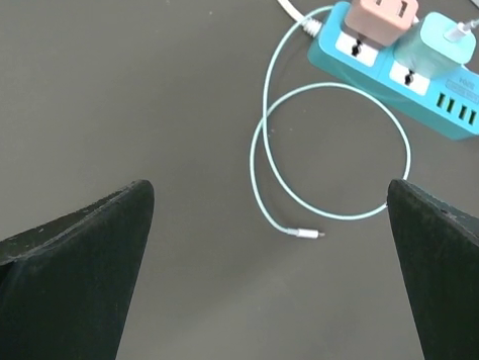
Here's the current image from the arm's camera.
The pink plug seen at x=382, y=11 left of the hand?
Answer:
Nope
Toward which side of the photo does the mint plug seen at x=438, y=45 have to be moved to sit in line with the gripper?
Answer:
Left
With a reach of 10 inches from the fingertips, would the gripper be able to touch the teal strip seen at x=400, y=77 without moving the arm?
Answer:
Yep
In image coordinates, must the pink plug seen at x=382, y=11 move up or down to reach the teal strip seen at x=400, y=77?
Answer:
Down
